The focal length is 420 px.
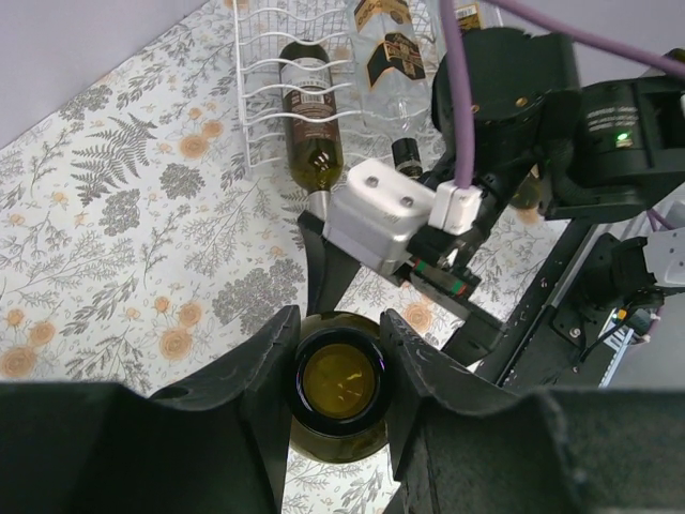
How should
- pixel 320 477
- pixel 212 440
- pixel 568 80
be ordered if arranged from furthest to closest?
pixel 320 477
pixel 568 80
pixel 212 440

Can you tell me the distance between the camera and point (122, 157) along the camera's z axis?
0.596 meters

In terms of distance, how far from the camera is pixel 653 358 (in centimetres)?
63.2

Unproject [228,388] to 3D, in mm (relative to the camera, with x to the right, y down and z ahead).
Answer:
(-21, 23, 76)

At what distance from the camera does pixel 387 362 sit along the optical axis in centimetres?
9.2

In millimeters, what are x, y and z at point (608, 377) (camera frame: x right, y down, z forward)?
(389, 172, 608)

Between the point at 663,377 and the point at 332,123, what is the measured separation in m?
0.618

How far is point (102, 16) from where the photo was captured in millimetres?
565

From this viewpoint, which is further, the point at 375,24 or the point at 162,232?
the point at 162,232

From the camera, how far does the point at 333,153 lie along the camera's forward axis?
53.7 cm

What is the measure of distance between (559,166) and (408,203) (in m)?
0.115

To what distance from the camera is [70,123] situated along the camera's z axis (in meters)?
0.599

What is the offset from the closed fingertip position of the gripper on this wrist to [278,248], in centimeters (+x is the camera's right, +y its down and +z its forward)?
(-9.0, -3.6, 44.3)

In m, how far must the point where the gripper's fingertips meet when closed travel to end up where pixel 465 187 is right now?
0.076

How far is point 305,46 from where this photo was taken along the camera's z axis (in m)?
0.563

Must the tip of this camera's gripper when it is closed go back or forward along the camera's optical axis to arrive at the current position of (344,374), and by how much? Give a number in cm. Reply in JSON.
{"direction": "back", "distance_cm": 4.3}

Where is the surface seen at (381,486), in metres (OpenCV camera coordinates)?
(0.007, 0.042, 0.077)

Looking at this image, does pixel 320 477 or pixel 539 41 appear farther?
pixel 320 477

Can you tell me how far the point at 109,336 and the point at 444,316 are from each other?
1.471 ft

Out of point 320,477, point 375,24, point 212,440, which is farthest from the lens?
point 320,477

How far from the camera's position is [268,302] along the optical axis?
0.568 meters

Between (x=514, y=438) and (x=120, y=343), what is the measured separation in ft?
1.910

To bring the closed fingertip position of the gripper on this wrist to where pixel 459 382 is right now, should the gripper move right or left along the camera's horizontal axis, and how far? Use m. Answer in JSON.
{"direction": "right", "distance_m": 0.024}

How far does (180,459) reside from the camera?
0.035m

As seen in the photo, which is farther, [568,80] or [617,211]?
[617,211]

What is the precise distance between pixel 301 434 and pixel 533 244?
646 millimetres

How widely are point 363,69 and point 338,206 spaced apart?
0.355 meters
